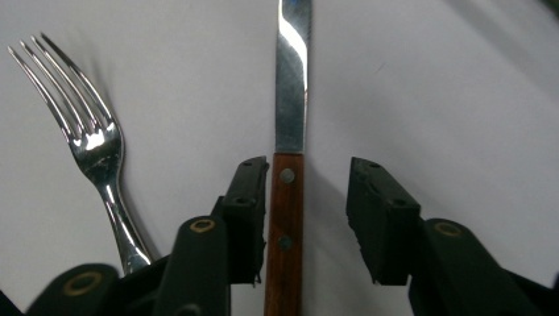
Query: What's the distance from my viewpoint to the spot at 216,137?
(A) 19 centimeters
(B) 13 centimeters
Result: (B) 13 centimeters
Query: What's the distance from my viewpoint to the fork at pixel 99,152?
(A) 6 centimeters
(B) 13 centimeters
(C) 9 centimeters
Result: (B) 13 centimeters
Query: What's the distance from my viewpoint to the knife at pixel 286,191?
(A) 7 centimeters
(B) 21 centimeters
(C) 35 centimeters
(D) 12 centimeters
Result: (D) 12 centimeters
